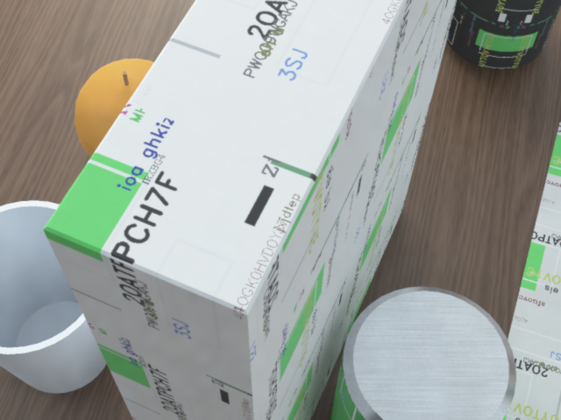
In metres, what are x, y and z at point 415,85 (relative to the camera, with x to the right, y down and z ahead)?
(0.054, -0.050, 0.350)

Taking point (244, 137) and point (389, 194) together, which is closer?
point (244, 137)

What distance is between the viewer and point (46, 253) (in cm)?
46.1

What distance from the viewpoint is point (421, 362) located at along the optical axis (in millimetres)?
371

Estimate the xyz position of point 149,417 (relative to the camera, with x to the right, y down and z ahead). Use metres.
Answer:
(-0.049, 0.078, 0.330)

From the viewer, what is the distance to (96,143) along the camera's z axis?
1.650 feet

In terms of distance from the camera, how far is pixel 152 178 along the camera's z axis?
21.6cm

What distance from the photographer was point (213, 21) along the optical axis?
0.792 ft

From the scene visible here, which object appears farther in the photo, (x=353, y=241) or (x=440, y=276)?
(x=440, y=276)

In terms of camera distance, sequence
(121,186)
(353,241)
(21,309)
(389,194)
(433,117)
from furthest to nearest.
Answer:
(433,117) → (21,309) → (389,194) → (353,241) → (121,186)

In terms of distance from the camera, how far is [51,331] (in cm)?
49.0

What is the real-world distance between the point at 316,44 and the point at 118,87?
282 millimetres

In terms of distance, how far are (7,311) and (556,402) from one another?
30.1 cm

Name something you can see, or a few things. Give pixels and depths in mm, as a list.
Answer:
- cup (40, 307): 496 mm

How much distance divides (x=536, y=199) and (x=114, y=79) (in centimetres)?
26.5

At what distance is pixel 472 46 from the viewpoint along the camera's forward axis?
573 mm

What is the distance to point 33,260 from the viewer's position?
46.4 centimetres

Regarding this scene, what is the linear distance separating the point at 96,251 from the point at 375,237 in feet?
0.798
